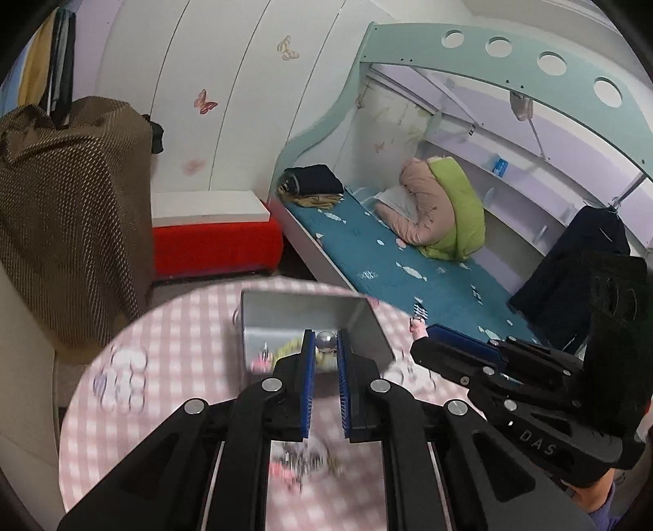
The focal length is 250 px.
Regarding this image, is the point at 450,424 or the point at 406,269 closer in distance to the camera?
the point at 450,424

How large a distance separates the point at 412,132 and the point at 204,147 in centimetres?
154.3

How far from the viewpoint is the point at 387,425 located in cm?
6.5

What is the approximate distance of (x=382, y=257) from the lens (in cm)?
118.9

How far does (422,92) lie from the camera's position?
4.717 feet

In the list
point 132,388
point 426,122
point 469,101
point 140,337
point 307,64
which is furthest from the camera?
point 426,122

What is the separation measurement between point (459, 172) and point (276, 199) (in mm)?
1163

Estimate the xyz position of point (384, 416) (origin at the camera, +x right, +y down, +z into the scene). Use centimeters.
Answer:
(1.8, 4.5, 7.0)

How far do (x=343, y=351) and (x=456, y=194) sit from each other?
1512mm

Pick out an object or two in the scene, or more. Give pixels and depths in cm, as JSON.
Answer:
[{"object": "grey open box", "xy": [310, 311], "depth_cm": 28.9}, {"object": "round table", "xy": [163, 392], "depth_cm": 18.7}, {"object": "small silver bead", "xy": [327, 340], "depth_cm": 12.2}]

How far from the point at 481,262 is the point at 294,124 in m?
1.579

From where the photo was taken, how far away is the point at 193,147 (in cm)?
107.3

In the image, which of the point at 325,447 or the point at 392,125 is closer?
the point at 325,447

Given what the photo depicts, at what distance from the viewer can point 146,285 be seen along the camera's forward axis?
780 mm

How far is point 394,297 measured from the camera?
0.953 m

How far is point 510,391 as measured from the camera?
3.42 inches

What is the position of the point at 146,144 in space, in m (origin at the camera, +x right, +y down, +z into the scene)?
(-0.628, -0.446, 0.622)

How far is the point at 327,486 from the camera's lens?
6.65 inches
